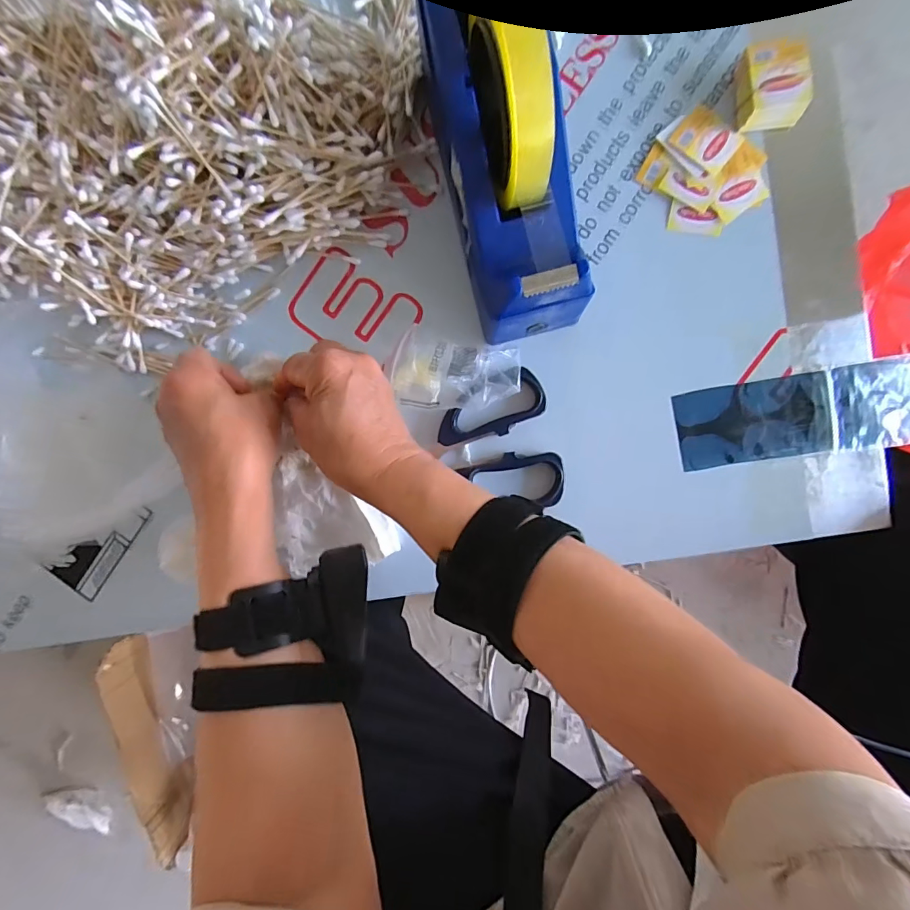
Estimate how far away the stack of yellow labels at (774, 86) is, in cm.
31.9
